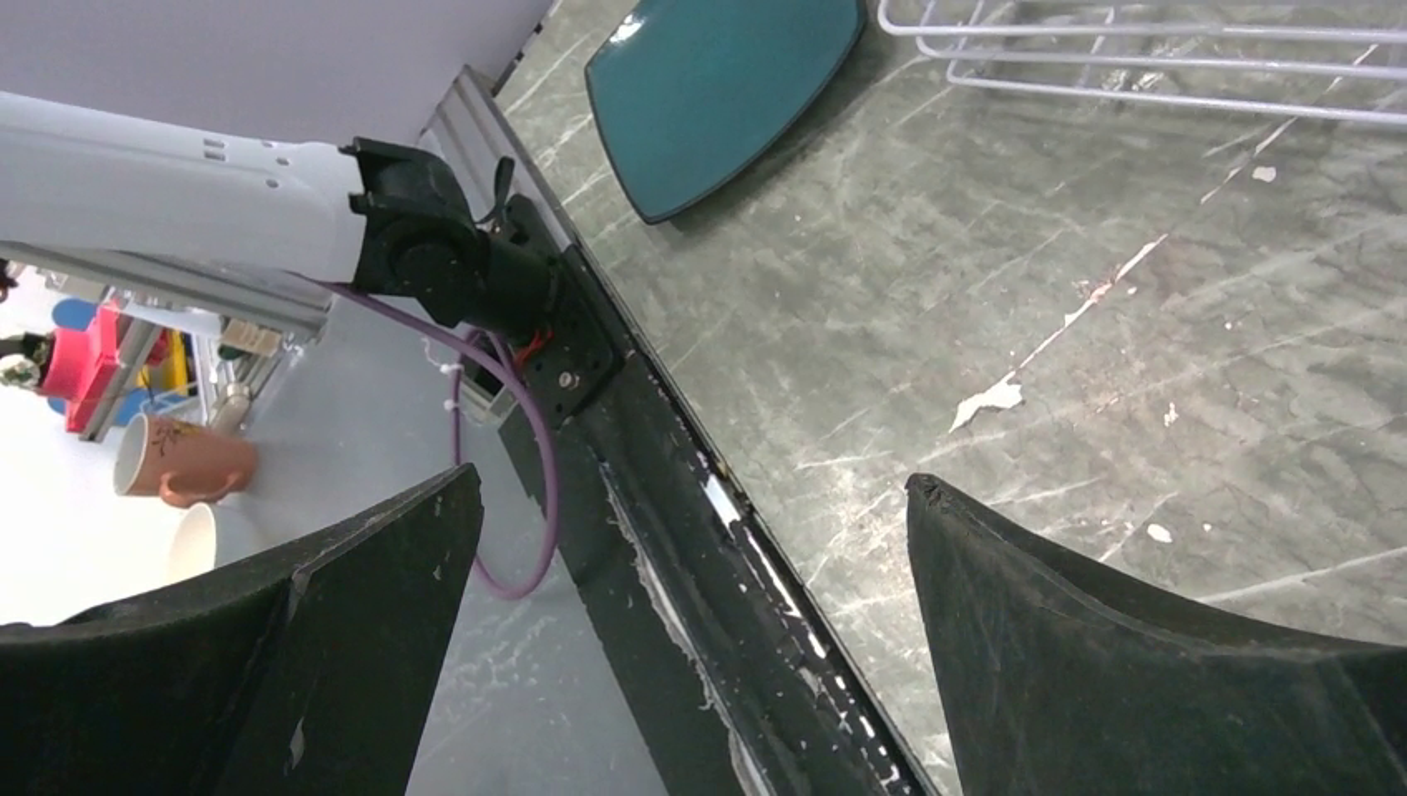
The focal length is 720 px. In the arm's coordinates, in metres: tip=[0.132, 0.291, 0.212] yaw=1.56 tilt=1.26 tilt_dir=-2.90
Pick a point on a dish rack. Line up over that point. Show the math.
Dish rack: at (1223, 57)
Going straight down, the gripper lands at: (996, 554)
Offset right in the picture ~ 0.113 m
Offset up in the picture ~ 0.190 m
Picture right, in the arm's axes = (cos(yaw), sin(yaw)) = (cos(1.56), sin(1.56)) = (0.011, 1.000)
Picture up, in the arm's axes = (-sin(yaw), cos(yaw)) = (-1.000, 0.011)
Move = offset right * picture right + offset up * picture up = 0.113 * (0.011, 1.000) + 0.190 * (-1.000, 0.011) = (-0.189, 0.115) m
Target = tip + move = (0.132, 0.291) + (-0.189, 0.115) = (-0.057, 0.406) m
Distance to move = sqrt((-0.189)**2 + 0.115**2) = 0.221 m
Lined up before the move (within 0.02 m)? 0.221 >= 0.02, so no
